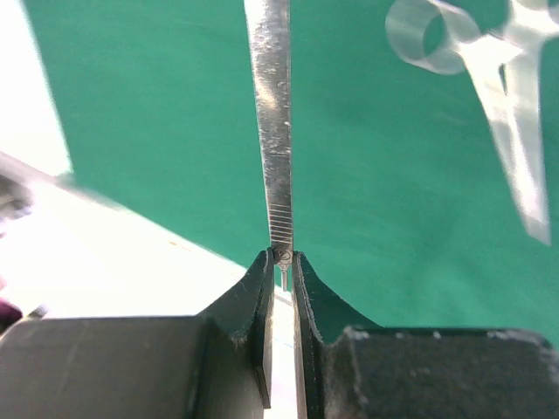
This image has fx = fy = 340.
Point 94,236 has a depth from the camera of 41.8 centimeters.
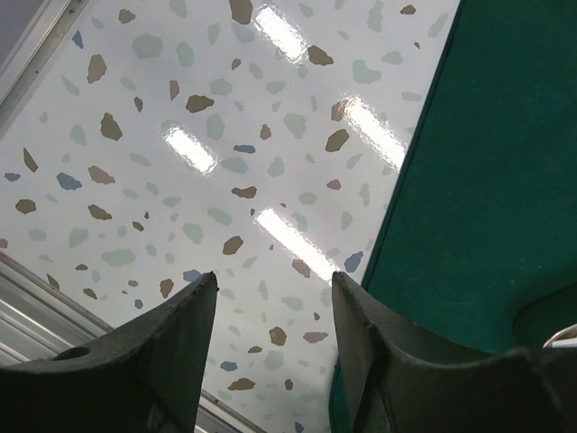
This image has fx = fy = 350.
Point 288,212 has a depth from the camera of 28.4 centimeters.
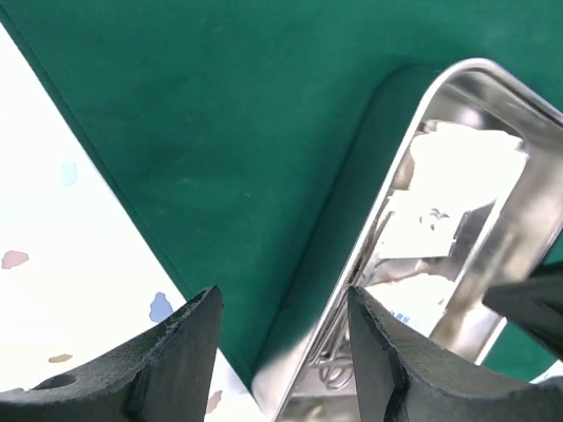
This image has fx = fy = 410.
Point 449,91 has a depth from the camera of 22.3 centimeters.
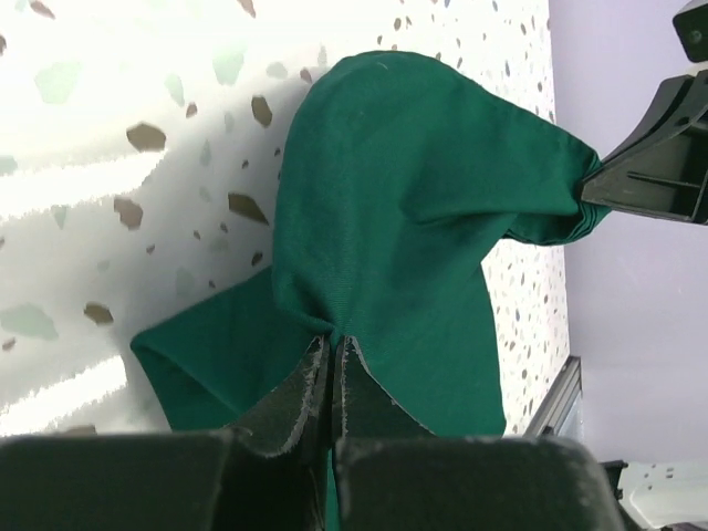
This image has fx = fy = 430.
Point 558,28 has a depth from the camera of 68.2 centimeters.
